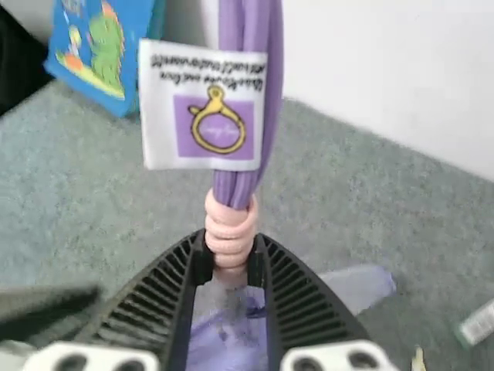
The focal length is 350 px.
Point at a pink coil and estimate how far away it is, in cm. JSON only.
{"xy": [229, 224], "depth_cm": 10.3}
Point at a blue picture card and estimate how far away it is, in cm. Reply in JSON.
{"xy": [104, 46], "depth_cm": 50.0}
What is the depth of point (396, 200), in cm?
41.0
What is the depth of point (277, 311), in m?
0.092
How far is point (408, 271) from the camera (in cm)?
35.9
